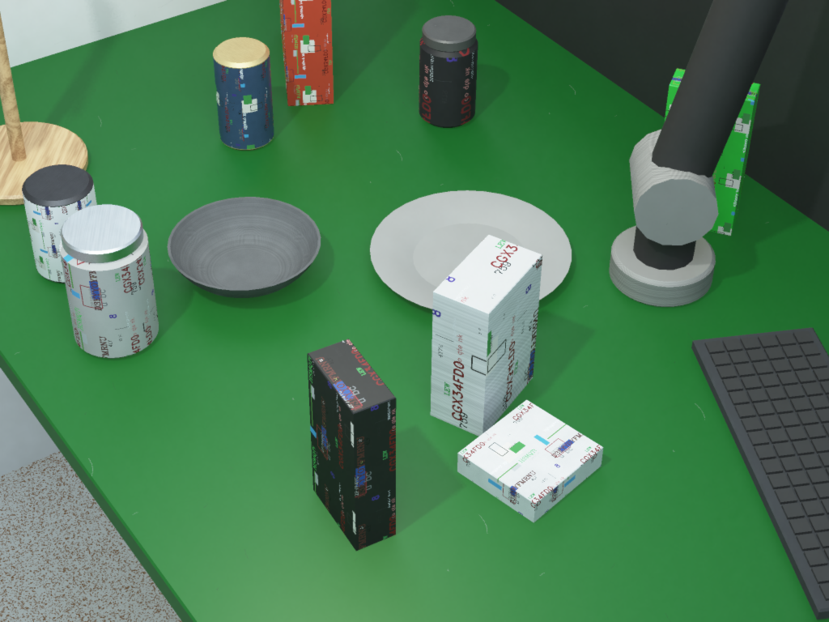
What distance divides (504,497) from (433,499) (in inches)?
2.61

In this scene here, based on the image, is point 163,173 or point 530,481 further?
point 163,173

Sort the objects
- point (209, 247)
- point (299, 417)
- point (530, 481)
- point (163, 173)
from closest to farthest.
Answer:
point (530, 481) → point (299, 417) → point (209, 247) → point (163, 173)

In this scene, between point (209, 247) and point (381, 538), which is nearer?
point (381, 538)

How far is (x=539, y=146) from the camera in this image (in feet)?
6.269

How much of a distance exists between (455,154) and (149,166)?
365 mm

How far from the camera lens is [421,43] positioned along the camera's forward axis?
1.890 m

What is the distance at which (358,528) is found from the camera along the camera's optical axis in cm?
139.8

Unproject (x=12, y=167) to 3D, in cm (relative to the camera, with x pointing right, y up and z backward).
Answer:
(-47.0, 16.8, -184.2)

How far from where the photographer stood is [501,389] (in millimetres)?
1526

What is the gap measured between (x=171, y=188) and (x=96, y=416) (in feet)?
1.257

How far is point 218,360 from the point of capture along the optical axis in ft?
5.280

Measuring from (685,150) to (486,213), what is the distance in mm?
289

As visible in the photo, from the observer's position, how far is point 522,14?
84.21 inches

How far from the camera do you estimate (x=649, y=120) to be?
6.420ft

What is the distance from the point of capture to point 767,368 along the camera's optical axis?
1584mm

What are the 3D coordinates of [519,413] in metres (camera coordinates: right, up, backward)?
(0.101, -0.099, -1.516)
